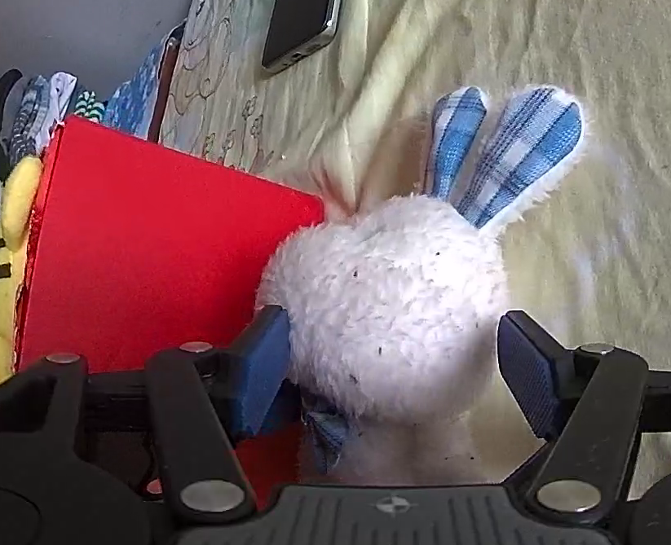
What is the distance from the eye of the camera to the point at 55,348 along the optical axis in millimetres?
205

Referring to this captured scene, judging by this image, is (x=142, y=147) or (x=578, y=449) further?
(x=142, y=147)

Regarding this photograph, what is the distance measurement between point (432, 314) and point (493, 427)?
6.4 centimetres

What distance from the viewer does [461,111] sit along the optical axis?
0.20 metres

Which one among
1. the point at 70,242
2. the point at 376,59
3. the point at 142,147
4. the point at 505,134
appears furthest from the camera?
the point at 376,59

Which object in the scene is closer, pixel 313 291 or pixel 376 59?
pixel 313 291

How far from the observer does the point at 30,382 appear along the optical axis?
86 millimetres

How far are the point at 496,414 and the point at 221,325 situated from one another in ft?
0.40

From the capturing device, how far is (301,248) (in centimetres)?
15.5

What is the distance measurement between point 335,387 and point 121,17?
84.1 centimetres

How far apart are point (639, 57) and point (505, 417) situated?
117 millimetres

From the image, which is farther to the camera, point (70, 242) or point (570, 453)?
point (70, 242)

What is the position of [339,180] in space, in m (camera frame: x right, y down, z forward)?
(0.002, -0.043, 0.280)

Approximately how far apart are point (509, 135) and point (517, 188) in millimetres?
18

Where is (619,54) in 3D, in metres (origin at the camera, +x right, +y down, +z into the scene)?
(0.089, -0.067, 0.167)

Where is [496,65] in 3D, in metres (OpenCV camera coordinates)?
(0.060, -0.077, 0.213)

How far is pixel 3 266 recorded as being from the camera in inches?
8.37

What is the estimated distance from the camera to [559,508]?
2.24 inches

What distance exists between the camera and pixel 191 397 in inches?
3.36

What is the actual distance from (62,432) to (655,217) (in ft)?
0.49

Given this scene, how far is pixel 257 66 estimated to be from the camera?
404mm

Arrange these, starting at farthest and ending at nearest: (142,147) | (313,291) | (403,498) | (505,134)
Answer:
1. (142,147)
2. (505,134)
3. (313,291)
4. (403,498)

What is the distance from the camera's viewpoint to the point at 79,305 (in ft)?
0.70
